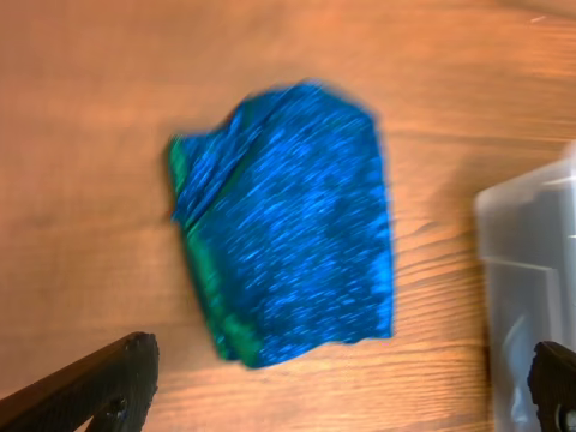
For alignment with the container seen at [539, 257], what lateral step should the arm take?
The arm's lateral step to align the jaws with the container seen at [539, 257] is 16.2 cm right.
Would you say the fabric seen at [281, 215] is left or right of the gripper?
The side of the gripper that the fabric seen at [281, 215] is on is the left.
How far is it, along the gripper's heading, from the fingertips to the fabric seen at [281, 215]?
The gripper's remaining advance to be level with the fabric seen at [281, 215] is 17.8 cm.
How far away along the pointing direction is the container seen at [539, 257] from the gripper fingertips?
The approach depth from the fingertips to the container seen at [539, 257] is about 20.0 cm.
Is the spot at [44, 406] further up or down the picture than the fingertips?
The spot at [44, 406] is further down in the picture.
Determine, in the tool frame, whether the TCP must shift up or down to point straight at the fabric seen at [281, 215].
To aim directly at the fabric seen at [281, 215], the end effector must shift, in its own frame, down.
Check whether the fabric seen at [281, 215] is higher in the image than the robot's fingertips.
Yes.
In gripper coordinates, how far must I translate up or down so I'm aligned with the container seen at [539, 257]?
The up/down move of the end effector in its own frame that lines it up with the container seen at [539, 257] is 9.7 cm down.
